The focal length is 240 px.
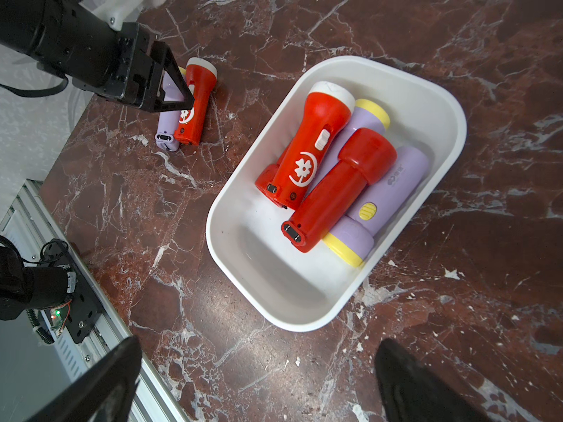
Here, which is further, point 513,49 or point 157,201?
point 157,201

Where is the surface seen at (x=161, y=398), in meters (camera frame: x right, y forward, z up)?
(-0.162, 0.300, -0.236)

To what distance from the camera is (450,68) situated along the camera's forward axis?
287mm

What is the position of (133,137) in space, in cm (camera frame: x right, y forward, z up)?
(-28.1, 42.1, 12.9)

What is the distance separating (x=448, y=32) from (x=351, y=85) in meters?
0.13

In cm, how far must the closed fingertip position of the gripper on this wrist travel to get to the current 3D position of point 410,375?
5.2

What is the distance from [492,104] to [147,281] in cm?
47.4

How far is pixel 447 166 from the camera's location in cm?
20.6

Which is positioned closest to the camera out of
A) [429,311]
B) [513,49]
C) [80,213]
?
[429,311]

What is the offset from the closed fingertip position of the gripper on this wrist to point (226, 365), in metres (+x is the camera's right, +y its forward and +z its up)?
(-0.059, 0.193, -0.127)

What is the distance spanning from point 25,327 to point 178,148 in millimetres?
448

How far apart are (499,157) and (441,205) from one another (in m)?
0.07

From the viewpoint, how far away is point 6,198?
1.624 ft

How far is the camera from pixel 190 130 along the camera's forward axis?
0.35m

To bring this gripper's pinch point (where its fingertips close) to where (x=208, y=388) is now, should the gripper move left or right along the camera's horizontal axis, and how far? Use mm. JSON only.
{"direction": "left", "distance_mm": 82}

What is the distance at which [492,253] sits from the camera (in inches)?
9.55

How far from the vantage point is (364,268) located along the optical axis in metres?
0.21

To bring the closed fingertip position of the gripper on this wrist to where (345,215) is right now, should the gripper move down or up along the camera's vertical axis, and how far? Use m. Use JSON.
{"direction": "up", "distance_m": 0.047}

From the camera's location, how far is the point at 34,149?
0.50 m

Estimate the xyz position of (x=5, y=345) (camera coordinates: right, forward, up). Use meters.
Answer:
(-0.551, 0.410, -0.250)

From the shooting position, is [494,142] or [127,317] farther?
[127,317]

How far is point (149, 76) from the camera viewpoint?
0.23 meters

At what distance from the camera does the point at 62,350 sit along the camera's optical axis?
36.5 centimetres

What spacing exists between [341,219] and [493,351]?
16.4 centimetres

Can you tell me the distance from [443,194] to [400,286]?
0.322 feet

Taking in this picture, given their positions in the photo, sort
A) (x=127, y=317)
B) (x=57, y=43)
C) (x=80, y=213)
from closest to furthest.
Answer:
(x=57, y=43) → (x=127, y=317) → (x=80, y=213)

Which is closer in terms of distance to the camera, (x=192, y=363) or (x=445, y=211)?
(x=445, y=211)
